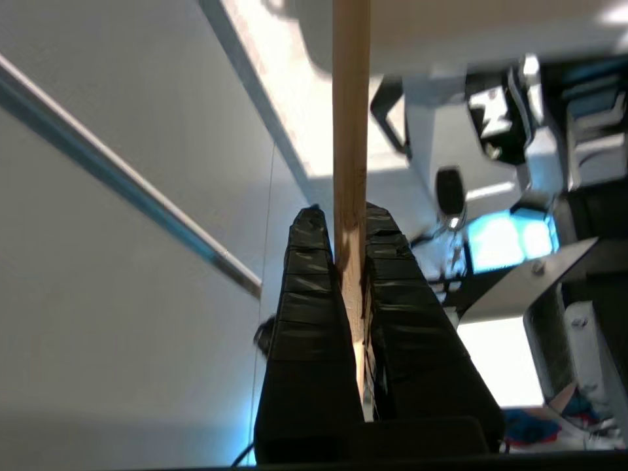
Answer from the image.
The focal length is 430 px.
At what distance from the camera does the surface at (x=60, y=99) appear? In mm, please.
Answer: 349 mm
Which one is closer up, the surface at (x=528, y=360) or the surface at (x=180, y=122)?
Answer: the surface at (x=528, y=360)
Tell me whether the surface at (x=287, y=171) is closer to the camera than the surface at (x=254, y=236).
Answer: no
What depth would a depth sensor at the camera report for the surface at (x=46, y=152)? In mm, please.
Answer: 336 mm
Give me the range from the camera to the surface at (x=185, y=101). In mm, please.
Answer: 562 mm
Estimate, in the real 3D scene, the distance from the surface at (x=528, y=360) to the surface at (x=254, y=236). In mm, please.
Answer: 514 mm
Distance from the surface at (x=185, y=101) to the surface at (x=46, y=152)? In mm, please.
Answer: 256 mm
